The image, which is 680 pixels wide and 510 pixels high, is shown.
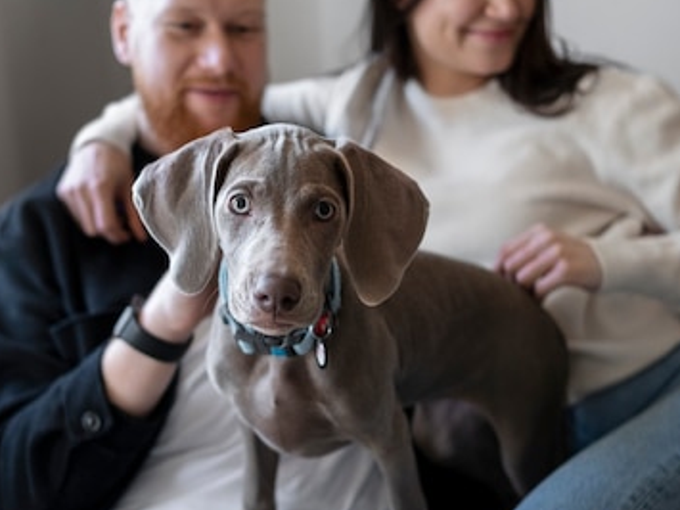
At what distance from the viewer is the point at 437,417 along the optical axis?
1369 millimetres

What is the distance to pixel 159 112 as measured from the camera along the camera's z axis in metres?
1.42

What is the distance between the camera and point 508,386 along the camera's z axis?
4.01ft

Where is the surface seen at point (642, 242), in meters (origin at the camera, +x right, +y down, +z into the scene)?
(0.42, -0.02, 1.35)

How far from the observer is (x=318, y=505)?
4.28ft

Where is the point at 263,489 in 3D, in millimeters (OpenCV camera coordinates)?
(-92, 281, 1164)

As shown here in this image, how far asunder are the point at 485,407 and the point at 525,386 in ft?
0.20

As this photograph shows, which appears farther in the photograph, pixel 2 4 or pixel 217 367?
pixel 2 4

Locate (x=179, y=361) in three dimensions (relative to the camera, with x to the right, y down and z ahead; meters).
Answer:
(-0.20, 0.13, 1.19)

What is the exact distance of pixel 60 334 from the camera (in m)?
1.35

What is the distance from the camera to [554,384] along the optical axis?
131 centimetres

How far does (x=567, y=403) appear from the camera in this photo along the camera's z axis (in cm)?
146

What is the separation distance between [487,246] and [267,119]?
46cm

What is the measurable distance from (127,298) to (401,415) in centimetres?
49

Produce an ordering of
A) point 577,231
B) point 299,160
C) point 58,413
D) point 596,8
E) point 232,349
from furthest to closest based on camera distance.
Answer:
point 596,8 > point 577,231 > point 58,413 > point 232,349 > point 299,160

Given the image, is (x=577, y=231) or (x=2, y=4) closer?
(x=577, y=231)

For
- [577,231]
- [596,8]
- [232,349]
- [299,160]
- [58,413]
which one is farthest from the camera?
[596,8]

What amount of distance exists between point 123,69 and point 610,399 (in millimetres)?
1410

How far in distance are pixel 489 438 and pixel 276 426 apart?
45cm

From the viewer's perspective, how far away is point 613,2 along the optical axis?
80.6 inches

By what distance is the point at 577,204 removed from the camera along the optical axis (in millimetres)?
1475

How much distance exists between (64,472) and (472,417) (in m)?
0.54
